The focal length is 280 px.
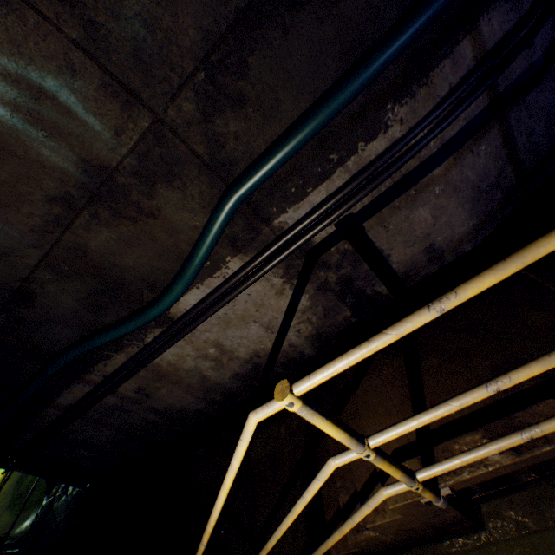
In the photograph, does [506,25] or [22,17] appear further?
[506,25]

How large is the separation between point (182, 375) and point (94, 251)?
158 cm

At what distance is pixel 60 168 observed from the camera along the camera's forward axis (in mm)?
1658

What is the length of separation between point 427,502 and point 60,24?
2.97 metres

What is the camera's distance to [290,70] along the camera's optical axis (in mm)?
1554

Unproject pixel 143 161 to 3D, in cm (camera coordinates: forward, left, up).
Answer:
(173, 84, 72)

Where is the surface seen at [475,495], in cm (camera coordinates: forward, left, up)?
(188, -134, -148)

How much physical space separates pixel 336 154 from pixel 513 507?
2620 mm

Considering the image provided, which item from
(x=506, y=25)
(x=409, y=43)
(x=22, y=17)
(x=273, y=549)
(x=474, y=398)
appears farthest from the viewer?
(x=273, y=549)

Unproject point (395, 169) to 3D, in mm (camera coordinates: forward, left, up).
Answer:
(1841, -785, 716)

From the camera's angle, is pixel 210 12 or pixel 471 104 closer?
pixel 210 12

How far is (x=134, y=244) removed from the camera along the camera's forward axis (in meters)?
2.08

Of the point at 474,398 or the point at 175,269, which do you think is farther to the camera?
the point at 175,269

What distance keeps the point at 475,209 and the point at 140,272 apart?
2697mm

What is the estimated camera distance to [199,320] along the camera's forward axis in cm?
245

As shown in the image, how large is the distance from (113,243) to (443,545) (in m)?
3.20

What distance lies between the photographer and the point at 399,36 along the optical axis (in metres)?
1.46

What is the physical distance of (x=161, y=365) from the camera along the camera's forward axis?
2.88m

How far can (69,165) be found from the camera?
1658mm

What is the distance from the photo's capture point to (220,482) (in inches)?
134

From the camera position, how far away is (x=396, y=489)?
1380mm

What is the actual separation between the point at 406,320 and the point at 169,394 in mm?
3081

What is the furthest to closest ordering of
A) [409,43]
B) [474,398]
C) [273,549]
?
[273,549] > [409,43] > [474,398]
